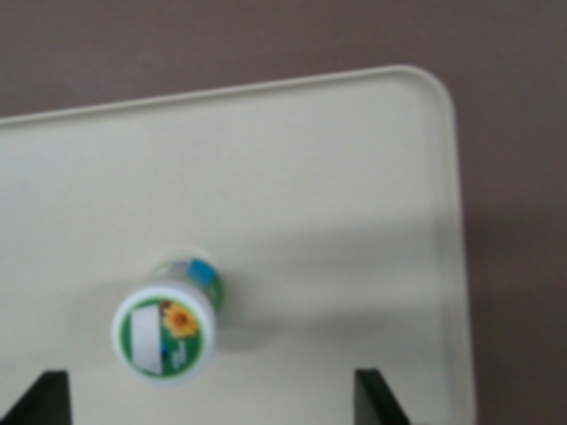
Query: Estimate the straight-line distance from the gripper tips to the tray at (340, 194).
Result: 7.6 inches
